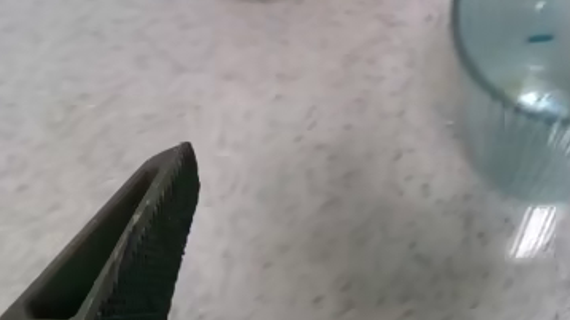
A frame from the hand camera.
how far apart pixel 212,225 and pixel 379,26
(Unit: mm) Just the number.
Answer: 154
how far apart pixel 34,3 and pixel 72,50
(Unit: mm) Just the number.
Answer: 63
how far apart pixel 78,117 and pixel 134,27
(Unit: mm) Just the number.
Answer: 72
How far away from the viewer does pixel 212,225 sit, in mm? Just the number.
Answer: 295
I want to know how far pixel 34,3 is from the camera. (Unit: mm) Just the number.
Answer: 412
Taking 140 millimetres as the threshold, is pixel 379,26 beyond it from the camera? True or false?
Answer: true
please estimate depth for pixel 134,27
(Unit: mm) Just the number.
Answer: 371
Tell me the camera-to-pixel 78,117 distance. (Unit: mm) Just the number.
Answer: 356
